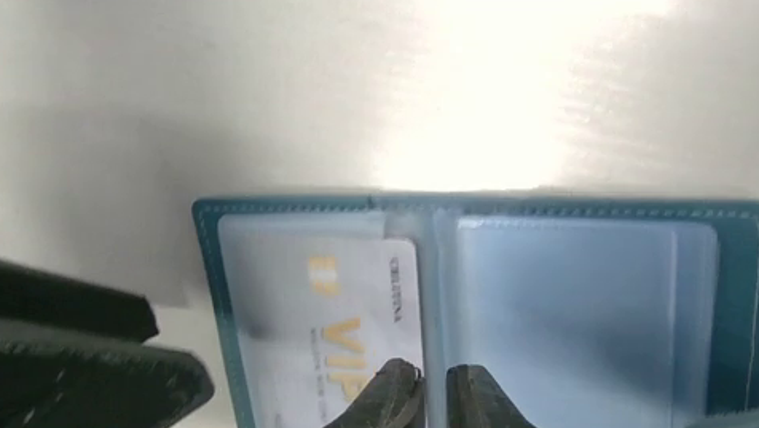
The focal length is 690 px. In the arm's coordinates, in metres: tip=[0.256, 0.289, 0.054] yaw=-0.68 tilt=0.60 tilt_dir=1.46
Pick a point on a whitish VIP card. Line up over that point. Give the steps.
Whitish VIP card: at (324, 291)
Where the gripper would land: (486, 311)
Error right in the image ~ -0.048 m
Error up in the image ~ -0.001 m
Image right, in the arm's axes = (cos(yaw), sin(yaw)) = (cos(-0.68), sin(-0.68)) = (0.778, -0.629)
Image up, in the arm's axes = (-sin(yaw), cos(yaw)) = (0.629, 0.778)
Move = error right * image right + error up * image up = -0.048 * (0.778, -0.629) + (-0.001) * (0.629, 0.778) = (-0.038, 0.029) m
Target = tip + move = (0.256, 0.289) + (-0.038, 0.029) = (0.218, 0.318) m
Distance to move = sqrt((-0.038)**2 + 0.029**2) = 0.048 m
Lined up before the move (within 0.02 m)? 0.048 >= 0.02, so no
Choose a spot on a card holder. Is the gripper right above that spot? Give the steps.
Card holder: at (597, 296)
Where the gripper would land: (486, 311)
Error right in the image ~ 0.028 m
Error up in the image ~ 0.007 m
Image right, in the arm's axes = (cos(yaw), sin(yaw)) = (cos(-0.68), sin(-0.68)) = (0.778, -0.629)
Image up, in the arm's axes = (-sin(yaw), cos(yaw)) = (0.629, 0.778)
Move = error right * image right + error up * image up = 0.028 * (0.778, -0.629) + 0.007 * (0.629, 0.778) = (0.026, -0.012) m
Target = tip + move = (0.256, 0.289) + (0.026, -0.012) = (0.282, 0.277) m
Distance to move = sqrt(0.026**2 + (-0.012)**2) = 0.029 m
Lined up (within 0.02 m)? 0.029 >= 0.02, so no
